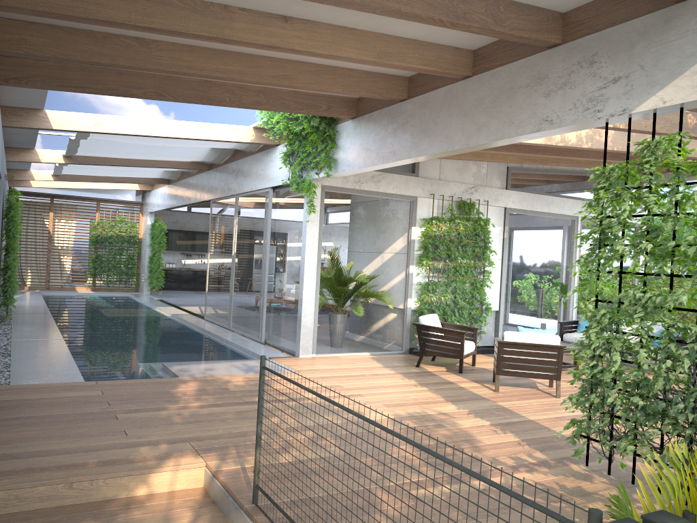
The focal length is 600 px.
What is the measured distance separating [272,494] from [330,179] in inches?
241

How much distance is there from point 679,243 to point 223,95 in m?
5.13

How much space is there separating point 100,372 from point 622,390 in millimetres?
6165

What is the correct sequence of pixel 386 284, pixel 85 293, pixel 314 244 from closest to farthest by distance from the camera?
pixel 314 244, pixel 386 284, pixel 85 293

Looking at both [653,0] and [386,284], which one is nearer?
[653,0]

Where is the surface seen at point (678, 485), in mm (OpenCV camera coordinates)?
(1062, 720, 1945)

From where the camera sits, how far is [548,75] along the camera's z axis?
5.08 m

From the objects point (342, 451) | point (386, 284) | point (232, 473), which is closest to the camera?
point (232, 473)

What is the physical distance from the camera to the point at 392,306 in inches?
395

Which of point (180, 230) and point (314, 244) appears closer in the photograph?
point (314, 244)

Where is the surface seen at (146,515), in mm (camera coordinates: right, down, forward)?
(-1293, 1625, 3869)

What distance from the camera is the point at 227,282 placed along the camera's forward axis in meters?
12.5

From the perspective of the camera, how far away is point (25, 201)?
1930 cm

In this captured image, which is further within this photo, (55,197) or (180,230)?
(180,230)

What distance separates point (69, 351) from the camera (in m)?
9.11

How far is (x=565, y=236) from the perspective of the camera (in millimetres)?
11969

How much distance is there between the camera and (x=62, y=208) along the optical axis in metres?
20.2

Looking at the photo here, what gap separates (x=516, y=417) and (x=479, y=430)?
2.53ft

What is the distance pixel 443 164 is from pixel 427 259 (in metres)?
1.70

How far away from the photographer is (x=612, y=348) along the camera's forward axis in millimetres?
4416

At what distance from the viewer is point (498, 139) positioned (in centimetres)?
558

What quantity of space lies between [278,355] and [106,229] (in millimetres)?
13153

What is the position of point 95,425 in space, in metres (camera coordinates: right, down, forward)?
(-2.15, 1.39, 5.14)
